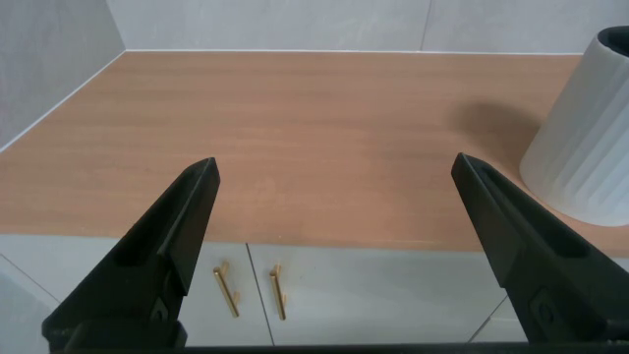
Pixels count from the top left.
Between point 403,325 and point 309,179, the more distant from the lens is point 403,325.
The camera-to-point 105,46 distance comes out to 80.1 cm.
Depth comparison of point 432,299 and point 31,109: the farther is point 31,109.
